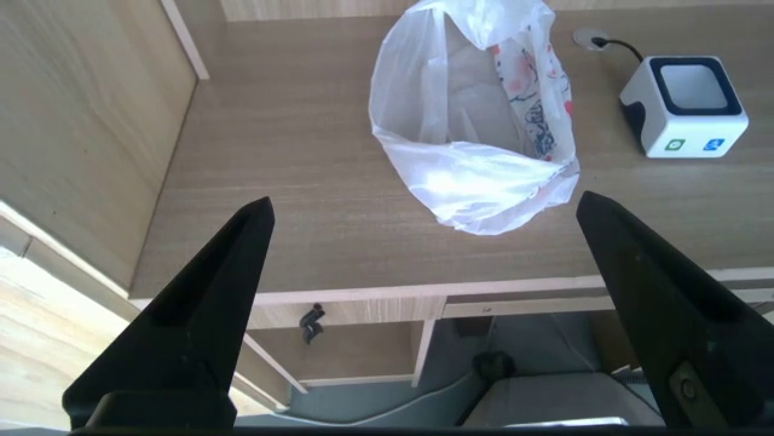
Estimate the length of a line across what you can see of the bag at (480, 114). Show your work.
Actual span ≈ 22.1 cm
Opposite edges: (373, 127), (570, 104)
Apparent span = √((570 − 373)² + (127 − 104)²) = 198 px
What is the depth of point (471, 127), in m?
0.499
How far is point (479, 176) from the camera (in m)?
0.376
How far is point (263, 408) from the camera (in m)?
0.850
